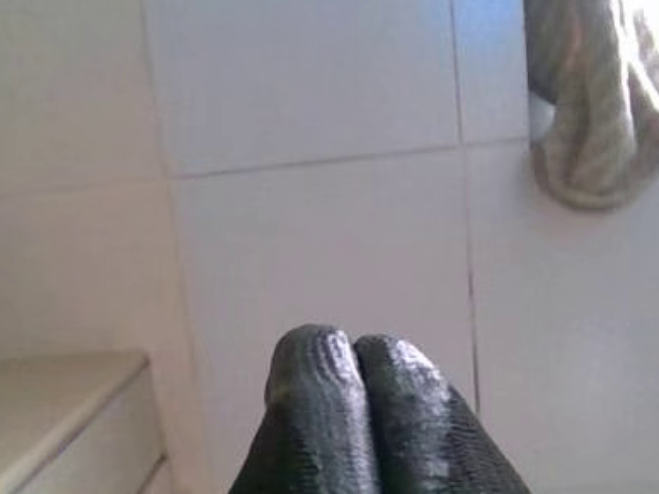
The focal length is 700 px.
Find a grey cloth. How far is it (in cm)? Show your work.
Position in the image: (596, 63)
Edges: (528, 47), (654, 40)
Span in the image = sqrt((654 - 528)**2 + (47 - 40)**2) = 126 px
True span ~ 10.0 cm
Depth = focal length * true span / span in the image = 700 * 10.0 / 126 = 55.6 cm
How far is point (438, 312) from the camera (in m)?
0.635
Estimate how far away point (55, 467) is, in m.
0.462
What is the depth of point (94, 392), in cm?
56.2
